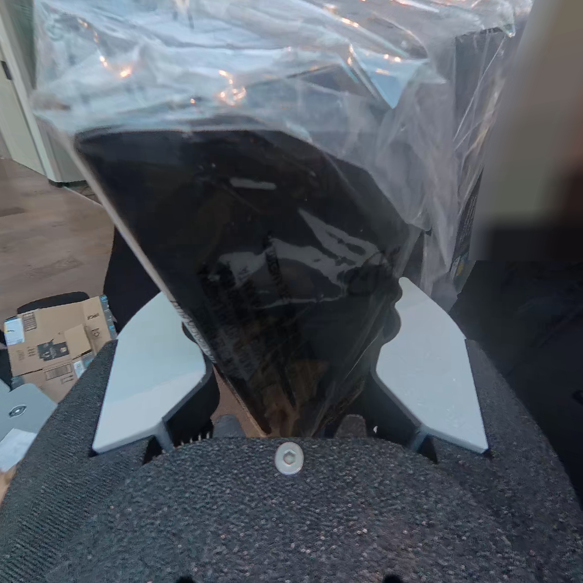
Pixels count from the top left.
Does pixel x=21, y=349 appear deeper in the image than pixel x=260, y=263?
yes
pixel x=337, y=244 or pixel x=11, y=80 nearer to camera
pixel x=337, y=244
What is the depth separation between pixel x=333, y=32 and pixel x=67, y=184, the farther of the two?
3.195 m
